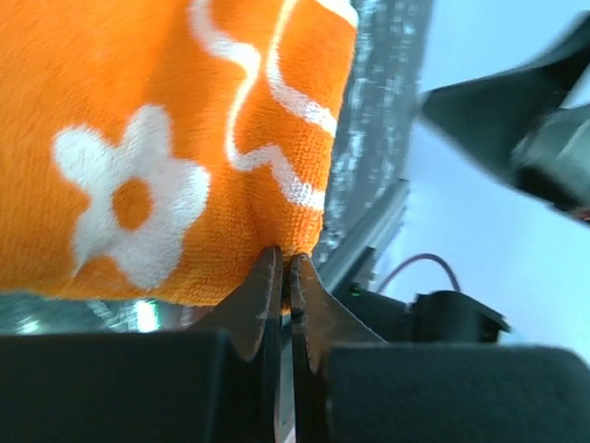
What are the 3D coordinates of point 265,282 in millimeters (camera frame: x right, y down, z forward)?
(-7, 15, 113)

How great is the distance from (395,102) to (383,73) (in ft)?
0.264

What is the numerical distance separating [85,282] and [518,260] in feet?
2.247

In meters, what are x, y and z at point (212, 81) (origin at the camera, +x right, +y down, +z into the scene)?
(-0.026, -0.044, 0.141)

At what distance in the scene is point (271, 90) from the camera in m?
0.147

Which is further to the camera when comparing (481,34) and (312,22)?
(481,34)

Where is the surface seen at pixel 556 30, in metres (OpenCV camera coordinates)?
(0.325, -0.237, 0.553)

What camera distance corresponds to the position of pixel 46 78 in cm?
11.6

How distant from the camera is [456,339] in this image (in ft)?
1.325

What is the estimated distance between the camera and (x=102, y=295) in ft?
0.461

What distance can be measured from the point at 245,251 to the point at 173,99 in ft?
0.172

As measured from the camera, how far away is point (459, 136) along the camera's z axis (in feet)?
0.713

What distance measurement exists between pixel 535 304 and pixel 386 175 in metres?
0.346

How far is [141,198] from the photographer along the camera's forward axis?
138 millimetres

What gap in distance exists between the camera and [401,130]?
56.6 centimetres

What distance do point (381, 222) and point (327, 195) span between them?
244mm

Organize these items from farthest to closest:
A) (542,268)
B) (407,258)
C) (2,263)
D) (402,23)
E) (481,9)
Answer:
(407,258) > (542,268) > (481,9) > (402,23) > (2,263)

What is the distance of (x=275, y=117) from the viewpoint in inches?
5.76

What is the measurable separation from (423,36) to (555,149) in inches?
17.97

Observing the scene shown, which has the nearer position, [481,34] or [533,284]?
[481,34]

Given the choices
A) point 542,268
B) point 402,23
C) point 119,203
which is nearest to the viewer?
point 119,203

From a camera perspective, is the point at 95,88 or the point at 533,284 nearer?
the point at 95,88

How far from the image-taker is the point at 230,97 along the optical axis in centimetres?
14.3
